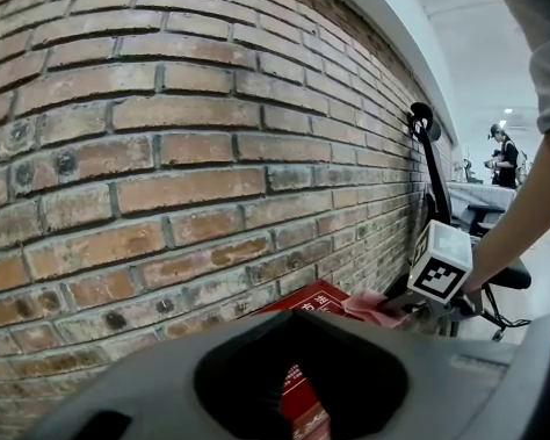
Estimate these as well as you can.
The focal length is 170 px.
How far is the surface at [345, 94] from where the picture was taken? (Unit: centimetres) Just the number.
40.8

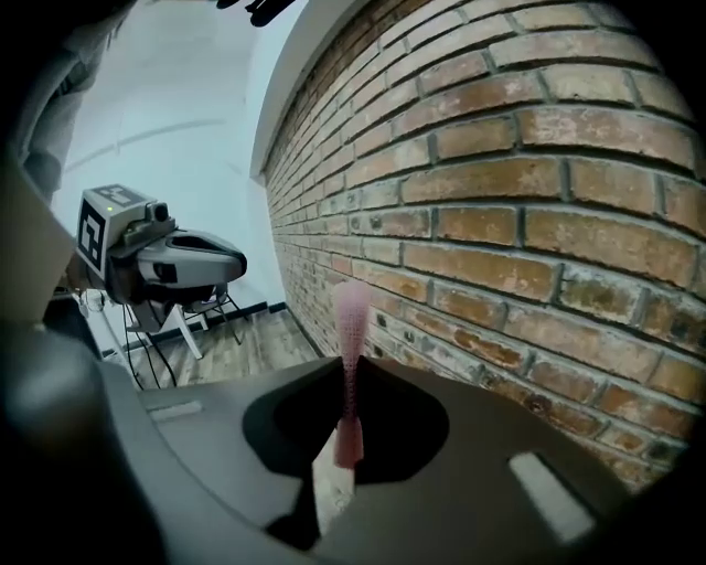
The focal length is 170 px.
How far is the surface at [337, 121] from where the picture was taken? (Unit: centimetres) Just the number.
35.2

